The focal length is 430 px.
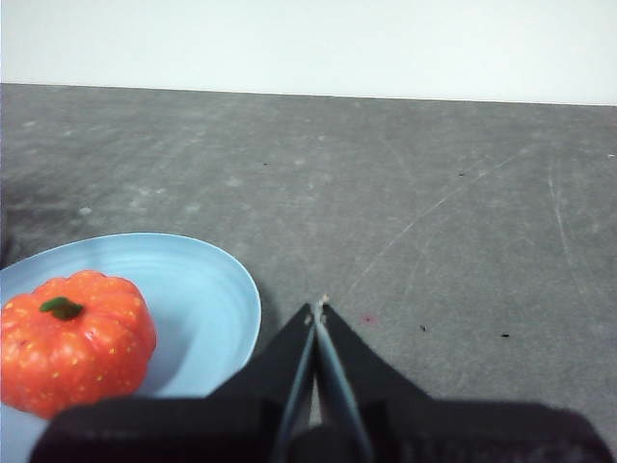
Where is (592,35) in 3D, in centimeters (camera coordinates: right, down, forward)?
(40.0, -28.3, 63.0)

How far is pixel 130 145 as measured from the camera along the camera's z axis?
0.555 metres

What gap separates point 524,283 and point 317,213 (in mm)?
187

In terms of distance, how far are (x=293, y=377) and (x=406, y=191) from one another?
387 millimetres

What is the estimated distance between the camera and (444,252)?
0.363m

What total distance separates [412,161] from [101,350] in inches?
15.70

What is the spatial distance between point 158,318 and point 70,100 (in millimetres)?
575

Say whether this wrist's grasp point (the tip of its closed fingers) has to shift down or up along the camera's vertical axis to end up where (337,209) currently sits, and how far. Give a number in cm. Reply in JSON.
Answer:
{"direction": "up", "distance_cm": 4.6}

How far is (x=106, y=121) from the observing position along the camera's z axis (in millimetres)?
629

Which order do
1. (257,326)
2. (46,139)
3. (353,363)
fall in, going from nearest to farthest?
(353,363), (257,326), (46,139)

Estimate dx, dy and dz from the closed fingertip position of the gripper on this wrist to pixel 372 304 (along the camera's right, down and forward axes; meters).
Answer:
(0.040, 0.027, 0.178)

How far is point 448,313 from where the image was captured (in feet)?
0.996

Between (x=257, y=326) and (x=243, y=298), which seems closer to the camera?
(x=257, y=326)

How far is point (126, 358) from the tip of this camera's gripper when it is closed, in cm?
13.6

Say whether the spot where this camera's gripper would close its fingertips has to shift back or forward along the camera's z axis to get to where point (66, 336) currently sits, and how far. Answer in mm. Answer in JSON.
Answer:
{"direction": "forward", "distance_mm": 78}

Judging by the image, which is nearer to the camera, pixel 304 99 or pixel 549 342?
pixel 549 342

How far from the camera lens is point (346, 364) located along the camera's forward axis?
0.297ft

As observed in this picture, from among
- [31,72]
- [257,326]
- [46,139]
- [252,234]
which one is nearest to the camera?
[257,326]

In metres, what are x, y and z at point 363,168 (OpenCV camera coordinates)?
(0.055, -0.071, 0.501)

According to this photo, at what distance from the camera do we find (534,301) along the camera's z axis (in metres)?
0.313

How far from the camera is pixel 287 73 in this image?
736 millimetres

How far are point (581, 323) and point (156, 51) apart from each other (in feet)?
2.410

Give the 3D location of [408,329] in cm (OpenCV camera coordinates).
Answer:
(6.2, 6.7, 29.2)

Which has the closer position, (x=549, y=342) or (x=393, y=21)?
(x=549, y=342)

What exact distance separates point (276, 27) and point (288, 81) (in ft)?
0.279

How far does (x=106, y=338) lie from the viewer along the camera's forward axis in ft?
0.705

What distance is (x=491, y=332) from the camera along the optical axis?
0.950ft
